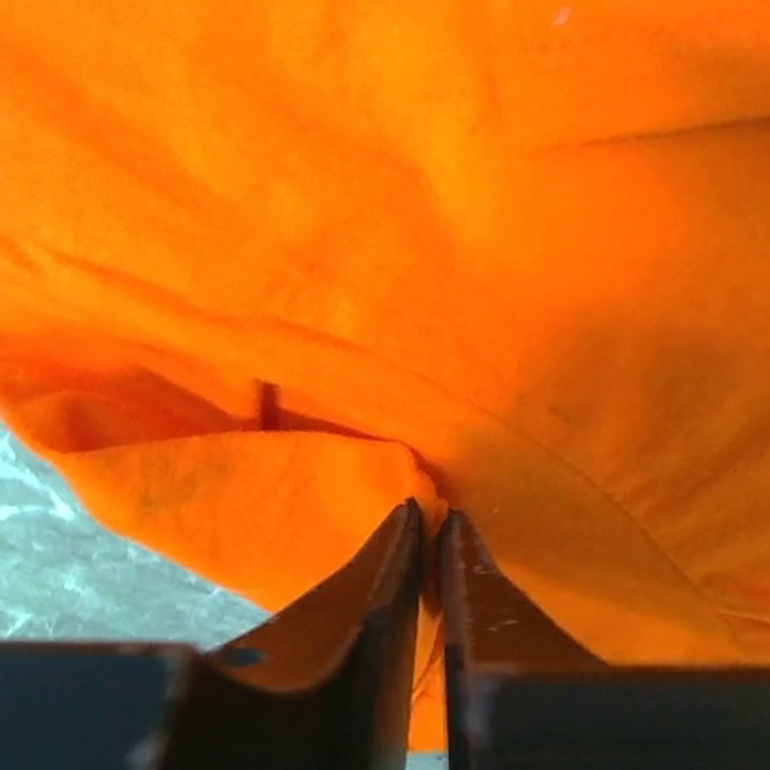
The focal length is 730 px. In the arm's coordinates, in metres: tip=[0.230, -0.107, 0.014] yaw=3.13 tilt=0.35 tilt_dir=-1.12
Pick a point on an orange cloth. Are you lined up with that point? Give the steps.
Orange cloth: at (660, 277)
Spot straight below the gripper: (435, 510)
Gap right in the picture ≈ 0.038 m
Gap up in the picture ≈ 0.053 m
Picture right, in the arm's axes = (cos(yaw), sin(yaw)) = (cos(3.13), sin(3.13)) = (-1.000, 0.012)
Picture up, in the arm's axes = (-sin(yaw), cos(yaw)) = (-0.012, -1.000)
Move = gap right · picture right + gap up · picture up = 0.038 · (-1.000, 0.012) + 0.053 · (-0.012, -1.000) = (-0.039, -0.053) m
Target = tip + move = (0.230, -0.107) + (-0.039, -0.053) = (0.191, -0.160) m
Length of the move = √((-0.039)² + (-0.053)²) = 0.066 m
Lined up (within 0.02 m)? 0.066 ≥ 0.02, so no
